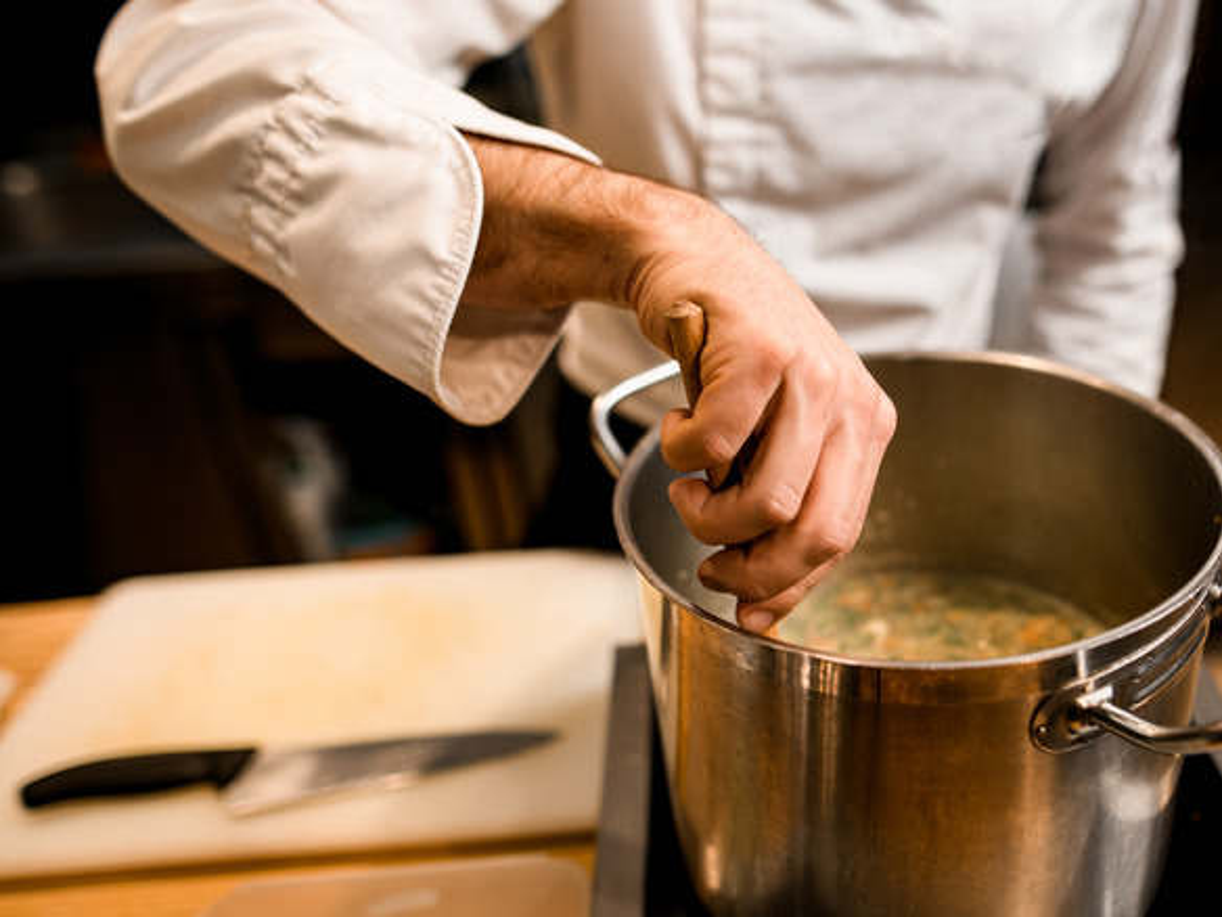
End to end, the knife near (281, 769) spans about 33.3 centimeters.
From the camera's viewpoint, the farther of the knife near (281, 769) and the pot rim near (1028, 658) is the knife.
